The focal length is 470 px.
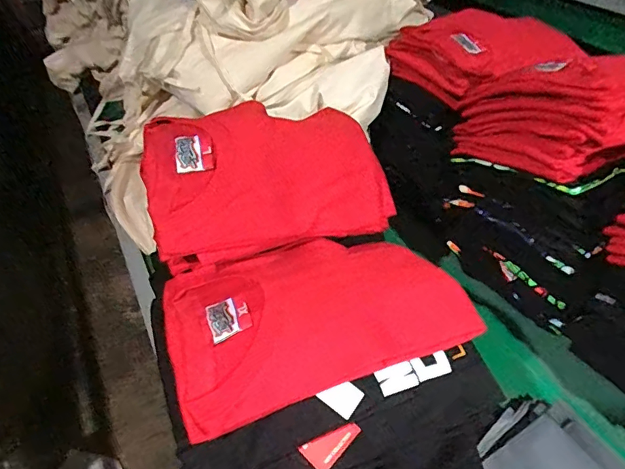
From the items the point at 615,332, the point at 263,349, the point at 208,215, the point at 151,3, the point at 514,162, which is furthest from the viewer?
the point at 151,3

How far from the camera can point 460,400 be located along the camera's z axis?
425 mm

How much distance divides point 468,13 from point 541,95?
339mm

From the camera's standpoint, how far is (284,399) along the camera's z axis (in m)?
0.39

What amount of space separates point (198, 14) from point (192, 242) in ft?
1.93

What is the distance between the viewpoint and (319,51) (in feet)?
2.84

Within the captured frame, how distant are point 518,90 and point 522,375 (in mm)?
401

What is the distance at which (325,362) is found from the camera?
16.13 inches

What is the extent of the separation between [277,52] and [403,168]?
12.31 inches

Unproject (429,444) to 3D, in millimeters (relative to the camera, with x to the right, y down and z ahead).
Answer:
(105, 190, 433)

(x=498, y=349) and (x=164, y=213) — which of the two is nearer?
(x=164, y=213)

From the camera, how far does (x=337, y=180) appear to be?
22.42 inches

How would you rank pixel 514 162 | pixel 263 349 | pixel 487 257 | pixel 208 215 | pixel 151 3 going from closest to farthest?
pixel 263 349, pixel 208 215, pixel 514 162, pixel 487 257, pixel 151 3

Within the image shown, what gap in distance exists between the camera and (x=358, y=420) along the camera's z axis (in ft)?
1.33

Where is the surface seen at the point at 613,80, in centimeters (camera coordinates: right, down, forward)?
(35.4, -18.1, 57.4)

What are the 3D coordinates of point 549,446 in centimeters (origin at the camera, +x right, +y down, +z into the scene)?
(28.7, 25.8, 58.9)

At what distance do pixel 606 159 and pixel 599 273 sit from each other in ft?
0.48

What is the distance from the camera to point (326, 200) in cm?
55.3

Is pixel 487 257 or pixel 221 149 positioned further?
pixel 487 257

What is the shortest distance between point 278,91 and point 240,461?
0.65 m

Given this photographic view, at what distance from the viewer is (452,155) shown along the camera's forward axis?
30.82 inches

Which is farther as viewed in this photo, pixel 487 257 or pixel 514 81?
pixel 487 257

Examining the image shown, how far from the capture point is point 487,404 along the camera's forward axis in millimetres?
429
